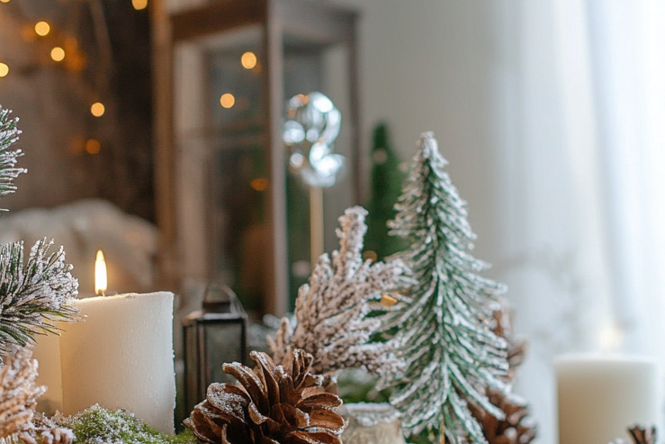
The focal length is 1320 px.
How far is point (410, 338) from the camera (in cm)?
72.2
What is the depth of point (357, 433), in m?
0.707
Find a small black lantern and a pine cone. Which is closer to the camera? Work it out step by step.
Small black lantern: pixel (211, 342), depth ≈ 72.7 cm
Pine cone: pixel (274, 427), depth ≈ 65.0 cm
Comparison: 65.0 < 72.7
Closer to the camera: pine cone
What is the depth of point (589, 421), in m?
0.828
